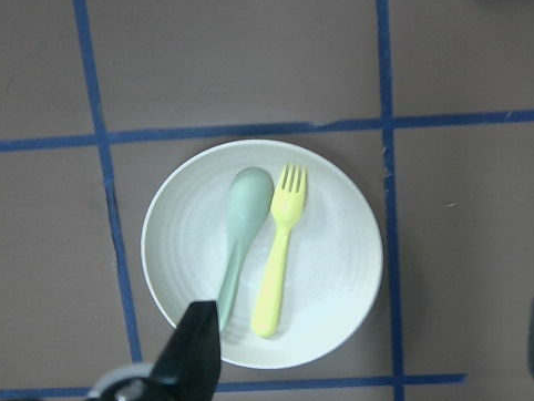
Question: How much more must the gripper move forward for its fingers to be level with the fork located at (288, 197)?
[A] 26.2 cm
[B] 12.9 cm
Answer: [A]

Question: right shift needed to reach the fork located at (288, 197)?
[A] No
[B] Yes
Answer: [A]

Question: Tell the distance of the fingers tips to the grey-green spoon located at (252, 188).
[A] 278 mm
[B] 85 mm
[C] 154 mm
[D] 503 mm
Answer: [A]

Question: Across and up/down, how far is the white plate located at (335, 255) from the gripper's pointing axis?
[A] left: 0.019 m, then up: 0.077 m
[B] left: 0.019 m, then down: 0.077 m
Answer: [B]

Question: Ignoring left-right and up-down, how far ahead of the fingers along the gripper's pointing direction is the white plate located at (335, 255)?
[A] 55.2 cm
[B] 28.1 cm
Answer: [B]

